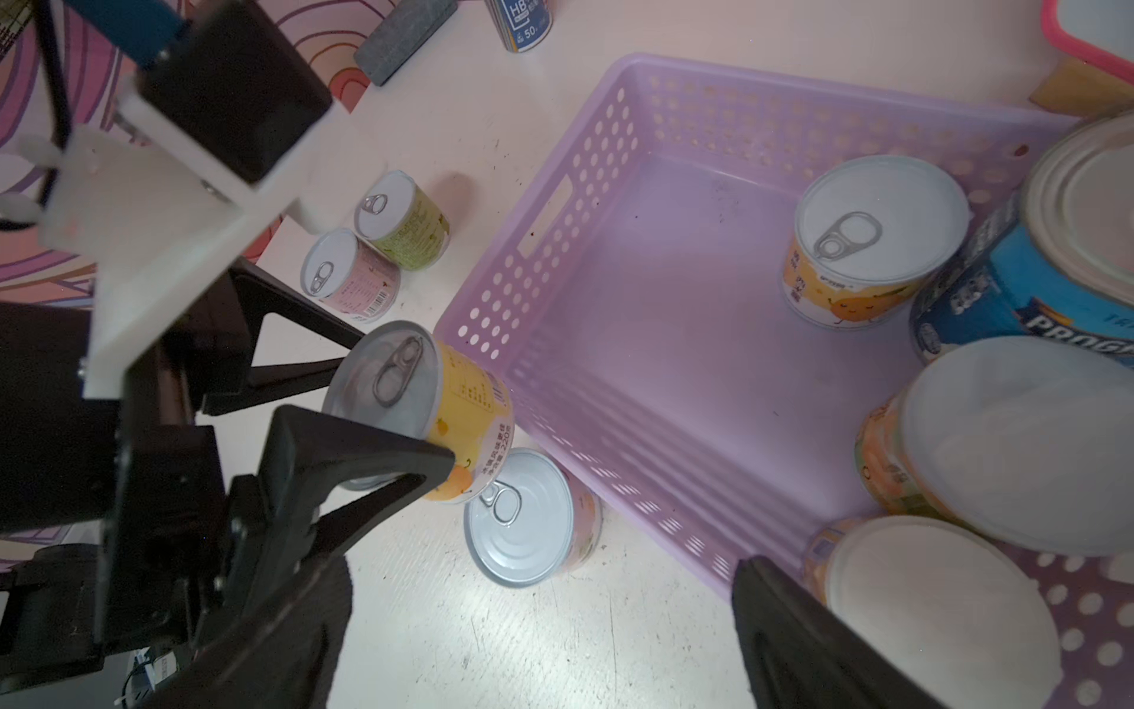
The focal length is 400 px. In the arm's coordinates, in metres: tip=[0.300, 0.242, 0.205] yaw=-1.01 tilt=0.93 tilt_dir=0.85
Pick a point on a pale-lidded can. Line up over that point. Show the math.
Pale-lidded can: pixel (407, 385)
Where the gripper would land: (654, 554)
Offset right in the image ≈ -0.084 m
Offset up in the image ≈ 0.068 m
Image right, in the arm's axes = (cos(yaw), sin(yaw)) = (cos(-1.01), sin(-1.01)) = (0.532, -0.847)
Image up, in the arm's axes = (-sin(yaw), cos(yaw)) = (0.847, 0.532)
Move = offset right × image right + offset up × image up = -0.084 × (0.532, -0.847) + 0.068 × (0.847, 0.532) = (0.013, 0.107) m
Goal = tip + move = (0.300, 0.242) + (0.013, 0.107) = (0.313, 0.349) m
Distance to move = √(0.013² + 0.107²) = 0.108 m
Lined up before the move (within 0.02 m)? 0.108 ≥ 0.02, so no
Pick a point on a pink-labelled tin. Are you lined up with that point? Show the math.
Pink-labelled tin: pixel (348, 276)
Where the gripper would land: (654, 554)
Offset right in the image ≈ -0.265 m
Offset up in the image ≈ 0.228 m
Image right, in the arm's axes = (cos(yaw), sin(yaw)) = (cos(-1.01), sin(-1.01)) = (0.532, -0.847)
Image up, in the arm's axes = (-sin(yaw), cos(yaw)) = (0.847, 0.532)
Move = offset right × image right + offset up × image up = -0.265 × (0.532, -0.847) + 0.228 × (0.847, 0.532) = (0.052, 0.346) m
Goal = tip + move = (0.300, 0.242) + (0.052, 0.346) = (0.352, 0.588) m
Distance to move = √(0.052² + 0.346²) = 0.350 m
Lined up (within 0.02 m)? 0.350 ≥ 0.02, so no
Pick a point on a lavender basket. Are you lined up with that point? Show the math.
Lavender basket: pixel (694, 400)
Where the gripper would land: (654, 554)
Offset right in the image ≈ 0.038 m
Offset up in the image ≈ 0.094 m
Image right, in the arm's axes = (cos(yaw), sin(yaw)) = (cos(-1.01), sin(-1.01)) = (0.532, -0.847)
Image up, in the arm's axes = (-sin(yaw), cos(yaw)) = (0.847, 0.532)
Move = offset right × image right + offset up × image up = 0.038 × (0.532, -0.847) + 0.094 × (0.847, 0.532) = (0.100, 0.018) m
Goal = tip + move = (0.300, 0.242) + (0.100, 0.018) = (0.400, 0.260) m
Distance to move = √(0.100² + 0.018²) = 0.102 m
Lined up (within 0.02 m)? 0.102 ≥ 0.02, so no
